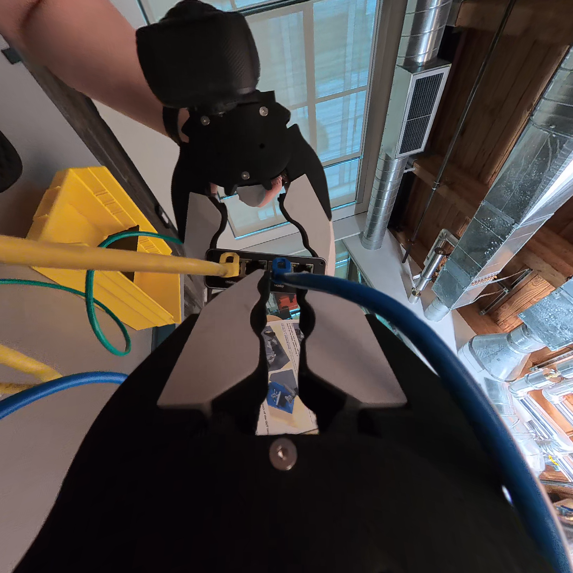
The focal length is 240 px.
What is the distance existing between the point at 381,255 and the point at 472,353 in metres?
1.733

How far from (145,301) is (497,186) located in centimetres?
220.7

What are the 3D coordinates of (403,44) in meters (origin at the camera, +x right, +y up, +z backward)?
(0.945, 1.965, -1.950)

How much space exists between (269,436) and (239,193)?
0.196m

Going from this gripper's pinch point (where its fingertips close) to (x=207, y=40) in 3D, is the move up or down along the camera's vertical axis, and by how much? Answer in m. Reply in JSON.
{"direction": "up", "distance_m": 0.079}

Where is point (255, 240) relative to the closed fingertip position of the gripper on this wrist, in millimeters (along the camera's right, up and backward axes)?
(-505, 736, -3725)

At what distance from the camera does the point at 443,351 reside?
60mm

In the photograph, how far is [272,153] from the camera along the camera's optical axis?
0.557 ft

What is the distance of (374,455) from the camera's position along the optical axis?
0.050 metres

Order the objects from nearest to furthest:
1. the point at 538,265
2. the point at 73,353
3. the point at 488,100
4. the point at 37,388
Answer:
the point at 37,388, the point at 73,353, the point at 538,265, the point at 488,100

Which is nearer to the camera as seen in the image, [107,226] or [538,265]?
[107,226]

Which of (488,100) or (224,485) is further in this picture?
(488,100)

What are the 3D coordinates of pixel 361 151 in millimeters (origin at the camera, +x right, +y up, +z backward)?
(1029, 1847, -3296)

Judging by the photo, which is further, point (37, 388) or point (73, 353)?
point (73, 353)

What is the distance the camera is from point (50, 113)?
50.5 cm

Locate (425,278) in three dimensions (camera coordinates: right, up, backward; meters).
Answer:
(1.555, 0.092, -2.685)

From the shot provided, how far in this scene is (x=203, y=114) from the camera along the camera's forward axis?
158 mm

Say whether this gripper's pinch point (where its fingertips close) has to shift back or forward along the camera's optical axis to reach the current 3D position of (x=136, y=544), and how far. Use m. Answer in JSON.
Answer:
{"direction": "back", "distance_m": 0.106}

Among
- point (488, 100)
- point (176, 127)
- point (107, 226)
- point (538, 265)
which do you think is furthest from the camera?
point (488, 100)

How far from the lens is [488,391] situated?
2.319 metres

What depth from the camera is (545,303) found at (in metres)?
1.672

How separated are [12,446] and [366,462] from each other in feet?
1.386

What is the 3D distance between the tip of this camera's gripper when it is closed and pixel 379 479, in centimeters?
11.0

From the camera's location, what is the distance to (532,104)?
1.904 meters

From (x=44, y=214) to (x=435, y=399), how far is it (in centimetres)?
52.0

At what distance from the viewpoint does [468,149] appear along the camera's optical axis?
251.8cm

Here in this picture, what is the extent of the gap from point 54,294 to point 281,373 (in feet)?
1.516
